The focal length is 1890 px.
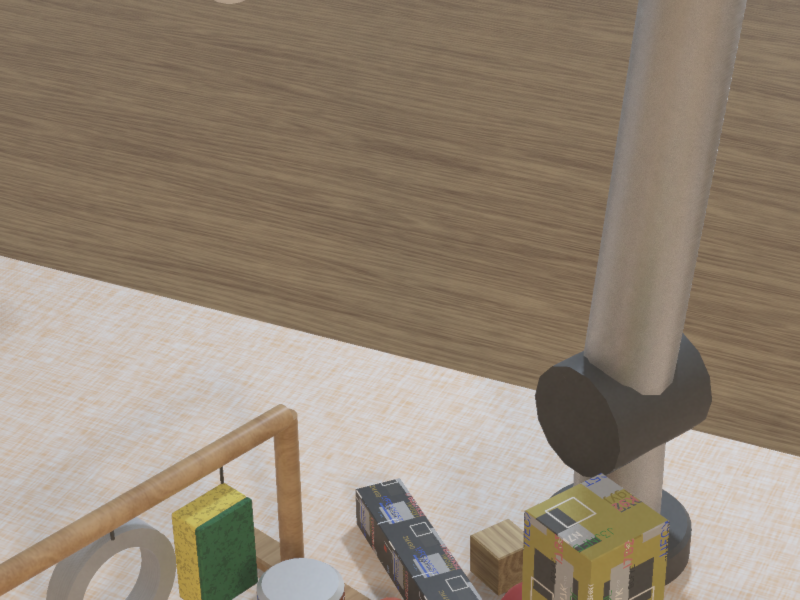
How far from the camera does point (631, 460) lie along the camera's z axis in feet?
5.016

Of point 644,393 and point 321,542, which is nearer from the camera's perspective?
point 644,393

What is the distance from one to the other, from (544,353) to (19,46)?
1742mm

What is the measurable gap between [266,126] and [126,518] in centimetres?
264.5

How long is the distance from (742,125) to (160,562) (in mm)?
2726

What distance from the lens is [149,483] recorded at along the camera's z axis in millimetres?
1436

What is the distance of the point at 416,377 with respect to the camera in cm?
187.3

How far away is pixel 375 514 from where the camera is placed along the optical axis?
5.322 feet

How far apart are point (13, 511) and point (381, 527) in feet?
1.124

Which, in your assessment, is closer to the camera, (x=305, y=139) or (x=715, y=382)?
(x=715, y=382)

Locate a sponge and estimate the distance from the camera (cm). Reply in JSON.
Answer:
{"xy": [215, 545], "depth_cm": 146.9}

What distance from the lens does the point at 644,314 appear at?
1.458 m

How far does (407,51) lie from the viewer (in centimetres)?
433.1

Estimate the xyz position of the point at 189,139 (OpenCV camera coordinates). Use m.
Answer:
(-0.440, -0.336, 3.959)

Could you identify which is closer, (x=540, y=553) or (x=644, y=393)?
(x=540, y=553)

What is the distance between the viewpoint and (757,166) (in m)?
3.824

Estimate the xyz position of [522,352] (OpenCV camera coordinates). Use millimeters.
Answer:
(210, 90, 3244)

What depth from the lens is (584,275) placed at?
3463 mm
